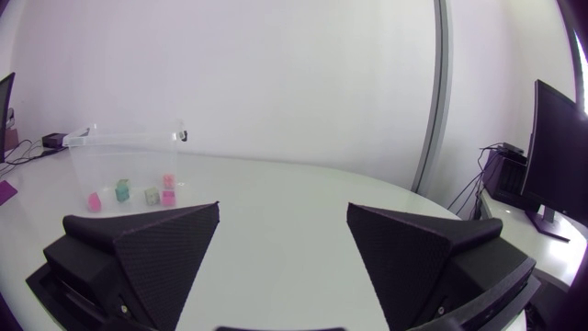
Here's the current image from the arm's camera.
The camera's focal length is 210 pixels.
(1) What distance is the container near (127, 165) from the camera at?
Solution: About 32.6 cm from the camera.
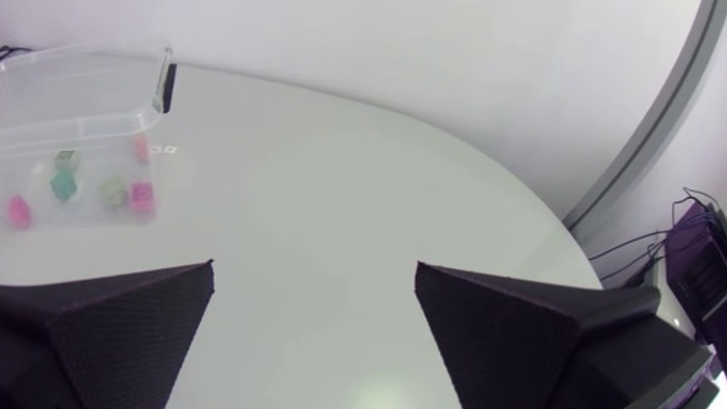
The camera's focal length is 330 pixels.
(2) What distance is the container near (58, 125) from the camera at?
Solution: About 18.3 cm from the camera.
